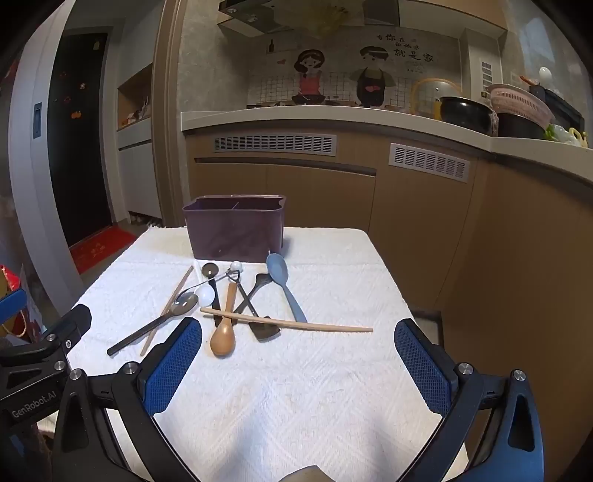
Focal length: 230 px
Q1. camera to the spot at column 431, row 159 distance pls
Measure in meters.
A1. 0.635 meters

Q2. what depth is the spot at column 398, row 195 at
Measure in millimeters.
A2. 744 millimeters

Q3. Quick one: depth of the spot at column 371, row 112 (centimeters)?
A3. 62.6 centimeters

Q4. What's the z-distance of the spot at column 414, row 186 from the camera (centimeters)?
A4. 70.4 centimeters

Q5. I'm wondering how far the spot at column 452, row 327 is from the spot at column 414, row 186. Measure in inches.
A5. 22.3 inches

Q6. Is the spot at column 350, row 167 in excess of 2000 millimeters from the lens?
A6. No

